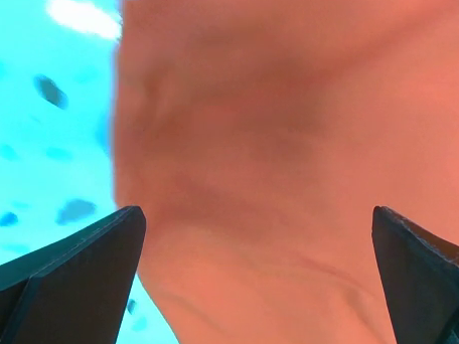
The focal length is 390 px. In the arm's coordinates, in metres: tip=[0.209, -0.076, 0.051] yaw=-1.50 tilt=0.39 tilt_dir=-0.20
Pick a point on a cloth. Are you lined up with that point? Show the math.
Cloth: pixel (333, 62)
Going straight down, the gripper lands at: (250, 160)
Error right in the image ~ 0.036 m
Error up in the image ~ 0.047 m
Image right, in the arm's axes = (cos(yaw), sin(yaw)) = (cos(-1.50), sin(-1.50)) = (0.071, -0.997)
Image up, in the arm's axes = (-sin(yaw), cos(yaw)) = (0.997, 0.071)
Move = error right * image right + error up * image up = 0.036 * (0.071, -0.997) + 0.047 * (0.997, 0.071) = (0.049, -0.033) m
Target = tip + move = (0.209, -0.076) + (0.049, -0.033) = (0.258, -0.109) m
Length of the move = sqrt(0.049**2 + (-0.033)**2) = 0.059 m
Lined up (within 0.02 m)? 0.059 >= 0.02, so no
